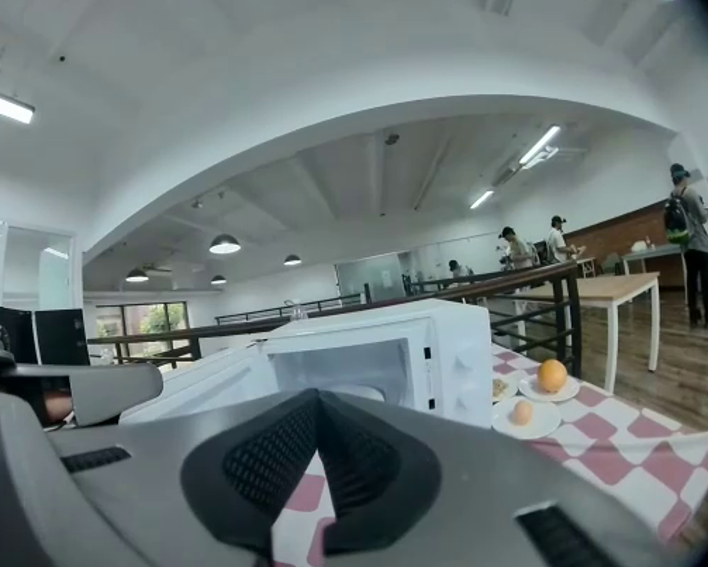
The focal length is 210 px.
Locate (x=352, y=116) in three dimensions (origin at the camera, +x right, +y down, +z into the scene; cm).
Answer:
(2.6, -104.6, 113.0)

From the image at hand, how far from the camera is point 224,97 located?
118.3 centimetres

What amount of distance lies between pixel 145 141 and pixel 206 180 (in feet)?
3.663

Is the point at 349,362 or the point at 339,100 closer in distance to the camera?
the point at 349,362

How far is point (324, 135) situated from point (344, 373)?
142.0cm

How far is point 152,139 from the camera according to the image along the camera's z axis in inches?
49.48

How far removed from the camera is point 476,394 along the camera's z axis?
1.084 feet

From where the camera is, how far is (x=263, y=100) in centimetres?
116.6

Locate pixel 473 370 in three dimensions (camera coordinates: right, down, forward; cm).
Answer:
(20.4, 14.5, 33.1)

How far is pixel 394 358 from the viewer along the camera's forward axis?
0.613m

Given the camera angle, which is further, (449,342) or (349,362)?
(349,362)

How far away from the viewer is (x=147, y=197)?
1.276m

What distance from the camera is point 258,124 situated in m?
1.171

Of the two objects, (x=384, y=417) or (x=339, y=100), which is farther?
(x=339, y=100)

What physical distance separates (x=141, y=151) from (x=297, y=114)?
5.825 ft

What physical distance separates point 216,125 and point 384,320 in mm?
1894

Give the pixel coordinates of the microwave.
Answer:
(397, 342)

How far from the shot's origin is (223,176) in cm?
133.9
